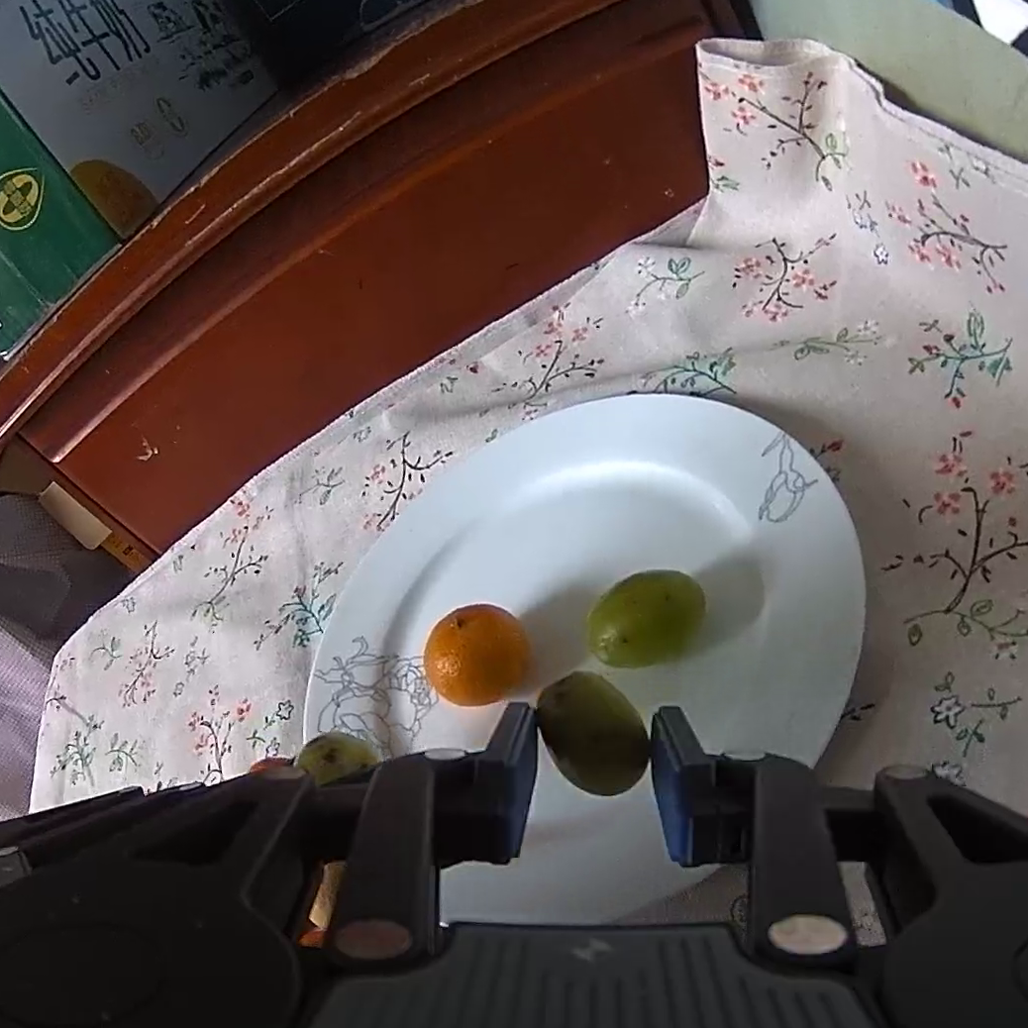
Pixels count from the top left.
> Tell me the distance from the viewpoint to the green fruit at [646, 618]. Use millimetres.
212 mm
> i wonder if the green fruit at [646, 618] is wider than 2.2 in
No
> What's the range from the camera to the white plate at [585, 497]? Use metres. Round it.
0.28 m
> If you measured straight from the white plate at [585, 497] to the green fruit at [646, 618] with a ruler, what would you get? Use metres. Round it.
0.08 m
